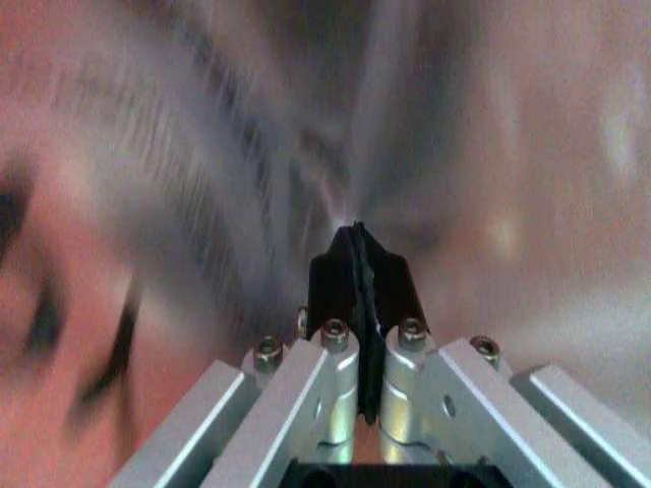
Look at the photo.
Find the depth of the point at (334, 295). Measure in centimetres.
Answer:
10.5 cm.
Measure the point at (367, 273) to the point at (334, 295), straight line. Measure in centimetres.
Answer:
1.3 cm.
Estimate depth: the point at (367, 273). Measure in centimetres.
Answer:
10.9 cm.
